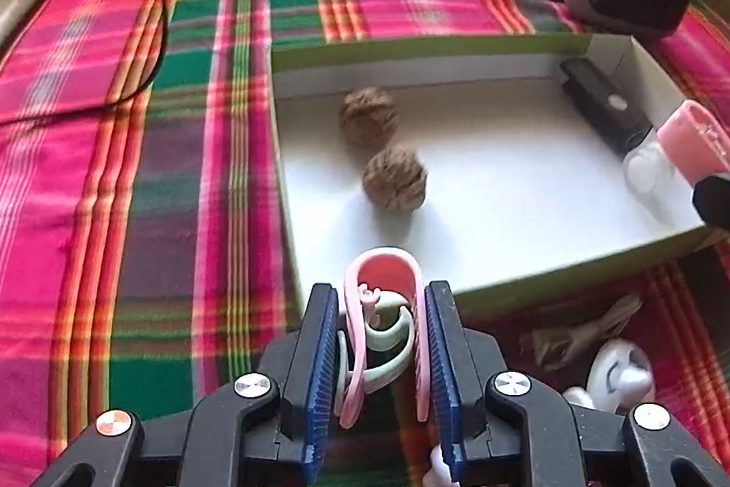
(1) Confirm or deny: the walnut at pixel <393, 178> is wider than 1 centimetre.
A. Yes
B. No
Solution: A.
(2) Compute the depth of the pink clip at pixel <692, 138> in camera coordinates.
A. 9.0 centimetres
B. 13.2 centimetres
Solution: B.
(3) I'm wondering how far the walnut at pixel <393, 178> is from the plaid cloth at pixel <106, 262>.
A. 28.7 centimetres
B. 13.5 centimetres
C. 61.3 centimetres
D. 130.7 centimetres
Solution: B.
